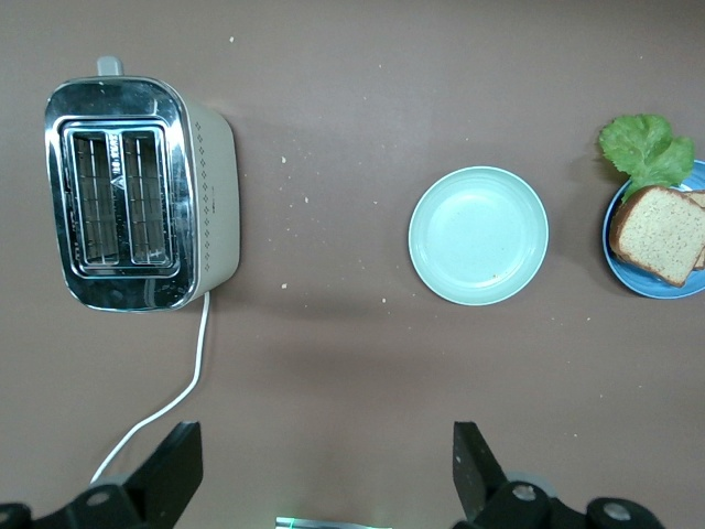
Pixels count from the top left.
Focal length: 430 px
distance from camera to pixel <75, 484> (cm): 71.3
camera range to pixel <41, 107> (cm): 61.4
pixel <388, 109> observed depth (cm): 60.4
distance camera to pixel <6, 284> (cm): 65.8
pixel <321, 35> distance from lens (cm): 58.9
dist pixel <321, 35> to pixel <6, 284> (cm): 61.0
